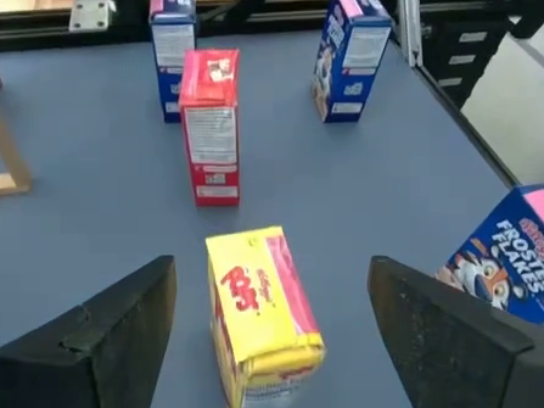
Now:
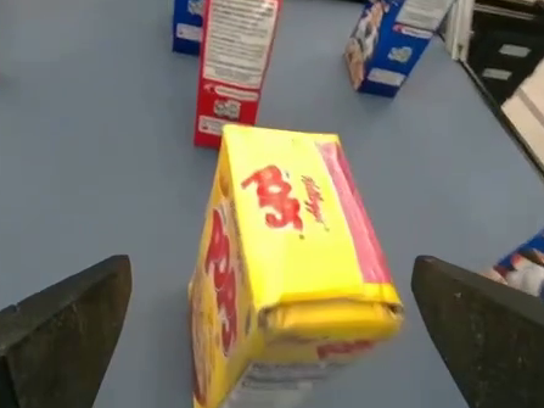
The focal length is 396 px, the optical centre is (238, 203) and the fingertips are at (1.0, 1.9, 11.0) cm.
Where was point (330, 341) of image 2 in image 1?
[284, 371]
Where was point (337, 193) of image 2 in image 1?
[279, 277]
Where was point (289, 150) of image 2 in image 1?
[248, 250]
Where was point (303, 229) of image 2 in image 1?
[259, 308]
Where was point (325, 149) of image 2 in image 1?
[272, 243]
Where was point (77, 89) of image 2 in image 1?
[98, 177]
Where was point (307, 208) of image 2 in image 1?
[260, 293]
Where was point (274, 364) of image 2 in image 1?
[258, 387]
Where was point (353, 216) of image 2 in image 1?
[290, 290]
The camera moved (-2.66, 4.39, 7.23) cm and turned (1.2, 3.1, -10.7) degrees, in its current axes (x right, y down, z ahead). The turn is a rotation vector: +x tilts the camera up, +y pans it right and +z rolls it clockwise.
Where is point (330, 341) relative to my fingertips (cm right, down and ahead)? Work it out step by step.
Match in image 1: (284, 371)
Lens distortion: small
With the camera's turn undone = (284, 371) rotated by (-1.2, -3.1, 10.7) degrees = (230, 384)
Parallax in x = 230 - 330 = -100 px
Pixels from centre = 230 - 238 = -8 px
Depth = (focal length * move right - pixels from centre * move ahead) / parallax = (396 * (-2.66) - (-8) * 7.23) / (-100) = (-1053.36 - (-57.84)) / (-100) = -995.52 / (-100) = 10.0 cm
Right of the camera = (x - centre x) * depth / focal length = (330 - 238) * 10.0 / 396 = 2.3 cm
Down from the camera = (y - centre y) * depth / focal length = (341 - 203) * 10.0 / 396 = 3.5 cm
Offset = (right, down, depth) - fingertips = (2.3, 3.5, 10.0) - (1.0, 1.9, 11.0) = (1.3, 1.6, -1.0) cm
Between the fingers? maybe
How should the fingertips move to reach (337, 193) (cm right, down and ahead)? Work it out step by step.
Match in image 1: (279, 277)
Lens distortion: small
With the camera's turn undone = (279, 277) rotated by (-1.2, -3.1, 10.7) degrees = (242, 290)
Parallax in y = 290 - 193 = 97 px
Pixels from centre = 290 - 203 = 87 px
Depth = (focal length * move down - pixels from centre * move ahead) / parallax = (396 * 4.39 - 87 * 7.23) / 97 = (1738.44 - 629.01) / 97 = 1109.43 / 97 = 11.4 cm
Right of the camera = (x - centre x) * depth / focal length = (337 - 238) * 11.4 / 396 = 2.9 cm
Down from the camera = (y - centre y) * depth / focal length = (193 - 203) * 11.4 / 396 = -0.3 cm
Offset = (right, down, depth) - fingertips = (2.9, -0.3, 11.4) - (1.0, 1.9, 11.0) = (1.9, -2.2, 0.4) cm
Between the fingers? no
